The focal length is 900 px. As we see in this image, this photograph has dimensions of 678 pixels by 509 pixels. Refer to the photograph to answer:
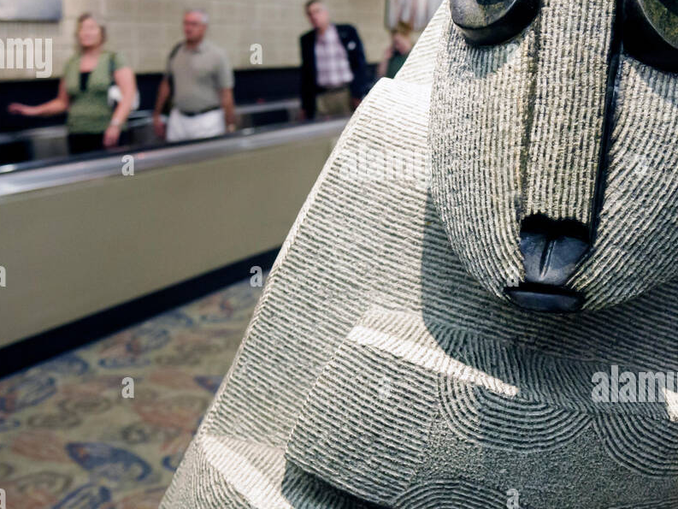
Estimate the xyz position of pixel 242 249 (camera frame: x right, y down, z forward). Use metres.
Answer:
(-0.66, -0.04, 6.21)

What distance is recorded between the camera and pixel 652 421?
1.44 metres

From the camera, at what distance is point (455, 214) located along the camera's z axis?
133 centimetres

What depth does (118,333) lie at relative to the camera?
5240 millimetres

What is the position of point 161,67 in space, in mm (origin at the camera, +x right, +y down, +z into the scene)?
(-1847, -1950, 9385)

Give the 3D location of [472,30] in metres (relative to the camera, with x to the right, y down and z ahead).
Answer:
(0.19, -0.32, 1.26)

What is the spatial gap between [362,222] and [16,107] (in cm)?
538

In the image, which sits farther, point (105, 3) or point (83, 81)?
point (105, 3)

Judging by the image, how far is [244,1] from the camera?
34.3 ft

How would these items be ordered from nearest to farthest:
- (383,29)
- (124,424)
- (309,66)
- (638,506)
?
1. (638,506)
2. (124,424)
3. (309,66)
4. (383,29)

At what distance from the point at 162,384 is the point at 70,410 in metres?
0.48

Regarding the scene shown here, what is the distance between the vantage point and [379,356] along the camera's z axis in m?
1.49

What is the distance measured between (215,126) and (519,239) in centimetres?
535

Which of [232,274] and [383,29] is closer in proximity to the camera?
[232,274]

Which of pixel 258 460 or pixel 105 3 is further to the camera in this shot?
pixel 105 3

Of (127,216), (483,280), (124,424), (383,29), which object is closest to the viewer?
(483,280)

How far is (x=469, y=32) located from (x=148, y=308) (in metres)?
4.47

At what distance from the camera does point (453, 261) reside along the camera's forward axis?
154cm

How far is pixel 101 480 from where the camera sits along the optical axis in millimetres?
3522

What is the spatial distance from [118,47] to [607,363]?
26.4 ft

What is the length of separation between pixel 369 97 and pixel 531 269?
621 millimetres

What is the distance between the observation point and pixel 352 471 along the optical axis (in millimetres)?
1536

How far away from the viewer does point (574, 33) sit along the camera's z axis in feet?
3.84
